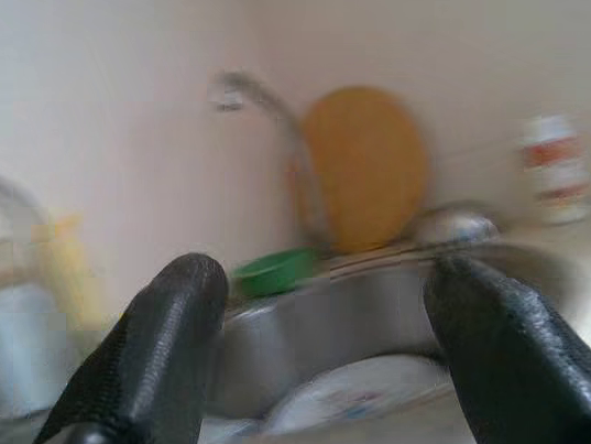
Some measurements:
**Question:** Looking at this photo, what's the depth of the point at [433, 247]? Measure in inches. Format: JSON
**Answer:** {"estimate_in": 27.4}

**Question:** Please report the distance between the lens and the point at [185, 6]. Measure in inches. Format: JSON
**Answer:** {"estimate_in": 32.2}

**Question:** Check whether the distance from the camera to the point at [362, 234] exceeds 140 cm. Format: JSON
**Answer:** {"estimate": false}

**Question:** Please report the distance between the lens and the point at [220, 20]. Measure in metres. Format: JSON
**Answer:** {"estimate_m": 0.858}

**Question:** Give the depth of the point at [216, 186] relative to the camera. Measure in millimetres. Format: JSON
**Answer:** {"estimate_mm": 783}

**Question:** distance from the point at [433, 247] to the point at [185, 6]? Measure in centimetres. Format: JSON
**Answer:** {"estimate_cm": 60.8}

